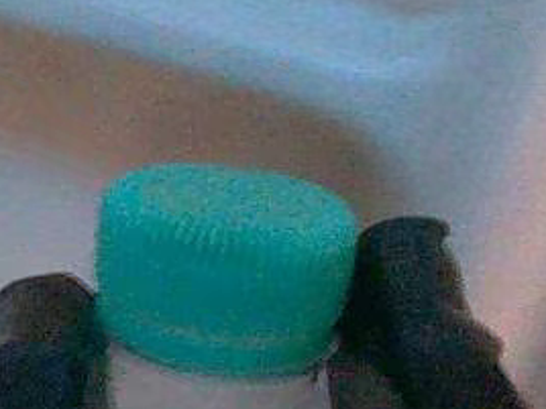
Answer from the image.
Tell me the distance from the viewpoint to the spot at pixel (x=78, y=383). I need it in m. 0.075
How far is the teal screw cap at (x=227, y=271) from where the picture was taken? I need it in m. 0.088
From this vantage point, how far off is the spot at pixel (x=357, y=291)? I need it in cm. 9.7
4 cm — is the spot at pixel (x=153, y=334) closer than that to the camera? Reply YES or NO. NO.
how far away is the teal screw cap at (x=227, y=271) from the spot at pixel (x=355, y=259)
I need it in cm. 1.8
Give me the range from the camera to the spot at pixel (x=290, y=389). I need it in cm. 9.6
